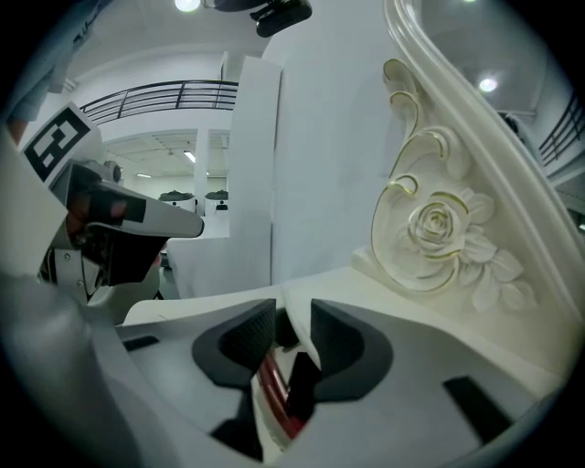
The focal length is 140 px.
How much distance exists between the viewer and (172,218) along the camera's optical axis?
0.103 m

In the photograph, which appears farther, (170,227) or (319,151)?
(319,151)

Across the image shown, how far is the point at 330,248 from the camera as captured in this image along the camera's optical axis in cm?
34.1

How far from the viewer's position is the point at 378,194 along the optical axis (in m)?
0.216

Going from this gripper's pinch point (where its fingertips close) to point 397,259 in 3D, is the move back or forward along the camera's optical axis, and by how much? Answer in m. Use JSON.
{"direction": "forward", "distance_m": 0.033}

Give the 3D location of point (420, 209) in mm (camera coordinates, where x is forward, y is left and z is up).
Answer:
(108, -127, 22)

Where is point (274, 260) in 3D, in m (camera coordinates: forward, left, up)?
(0.758, 0.102, -0.158)

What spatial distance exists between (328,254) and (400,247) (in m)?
0.218

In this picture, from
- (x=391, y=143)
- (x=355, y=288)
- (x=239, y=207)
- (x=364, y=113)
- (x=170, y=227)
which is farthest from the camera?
(x=239, y=207)

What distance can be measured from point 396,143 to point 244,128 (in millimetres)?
754

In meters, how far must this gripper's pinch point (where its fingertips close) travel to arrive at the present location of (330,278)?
0.101

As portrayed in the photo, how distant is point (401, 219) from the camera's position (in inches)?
5.25

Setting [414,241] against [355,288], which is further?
[355,288]

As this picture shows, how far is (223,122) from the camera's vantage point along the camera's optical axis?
2166mm

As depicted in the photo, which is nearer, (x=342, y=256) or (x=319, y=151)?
(x=342, y=256)

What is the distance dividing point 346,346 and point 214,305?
9.62 inches

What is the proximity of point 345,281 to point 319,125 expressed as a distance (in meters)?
0.452

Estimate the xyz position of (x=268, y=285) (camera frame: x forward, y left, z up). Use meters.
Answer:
(0.805, 0.151, -0.330)

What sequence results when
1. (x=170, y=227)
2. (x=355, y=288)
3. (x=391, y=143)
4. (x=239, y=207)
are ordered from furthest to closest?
1. (x=239, y=207)
2. (x=391, y=143)
3. (x=355, y=288)
4. (x=170, y=227)

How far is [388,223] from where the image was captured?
0.150m

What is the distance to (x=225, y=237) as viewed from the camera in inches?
26.49

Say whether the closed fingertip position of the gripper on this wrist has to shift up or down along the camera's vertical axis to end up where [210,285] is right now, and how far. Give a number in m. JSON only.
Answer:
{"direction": "down", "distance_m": 0.245}

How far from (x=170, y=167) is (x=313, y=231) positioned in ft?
13.504

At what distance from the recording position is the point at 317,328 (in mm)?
93

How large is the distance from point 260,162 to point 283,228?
15.51 inches

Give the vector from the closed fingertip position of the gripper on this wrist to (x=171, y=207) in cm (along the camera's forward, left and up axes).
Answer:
(-0.5, 10.5, 7.5)

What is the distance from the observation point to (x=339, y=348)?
0.218 ft
